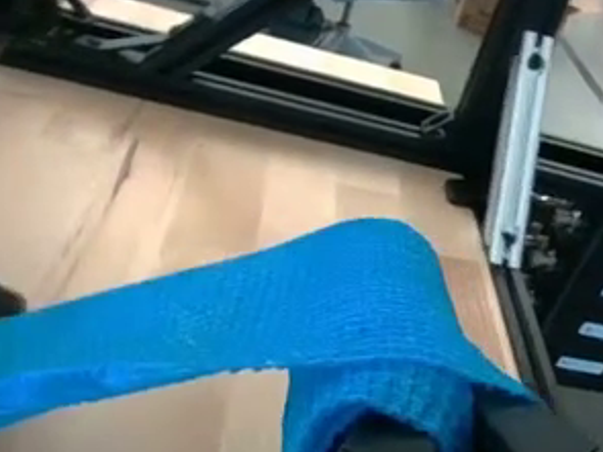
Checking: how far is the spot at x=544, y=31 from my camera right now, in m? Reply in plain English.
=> Approximately 0.426m.
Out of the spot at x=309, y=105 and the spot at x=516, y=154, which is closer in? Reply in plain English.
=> Pretty sure it's the spot at x=516, y=154.
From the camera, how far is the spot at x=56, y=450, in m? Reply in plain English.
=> It's roughly 0.241m from the lens.
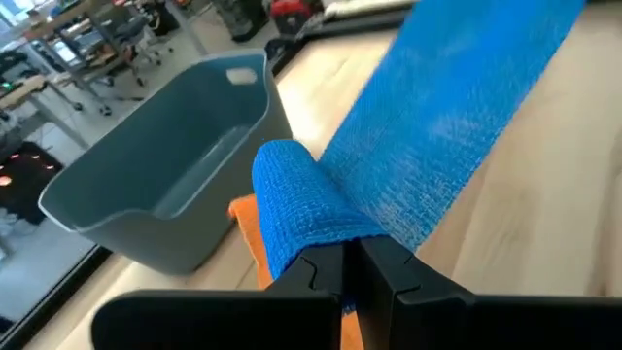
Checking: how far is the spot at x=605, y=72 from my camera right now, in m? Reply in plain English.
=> Approximately 0.313m.
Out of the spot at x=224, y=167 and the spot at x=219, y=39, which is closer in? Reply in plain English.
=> Pretty sure it's the spot at x=224, y=167.
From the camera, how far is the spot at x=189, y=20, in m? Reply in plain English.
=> It's roughly 3.705m from the lens.
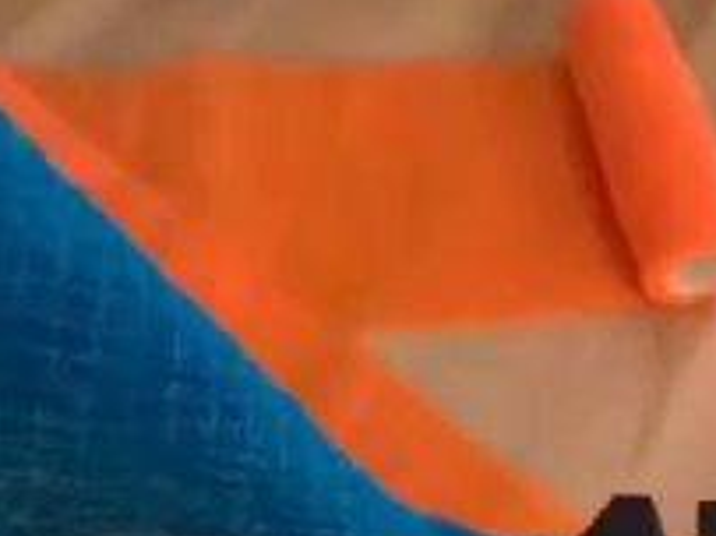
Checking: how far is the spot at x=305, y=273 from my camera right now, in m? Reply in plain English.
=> Approximately 0.334m.
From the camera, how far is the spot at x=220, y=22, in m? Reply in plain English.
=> It's roughly 0.389m from the lens.
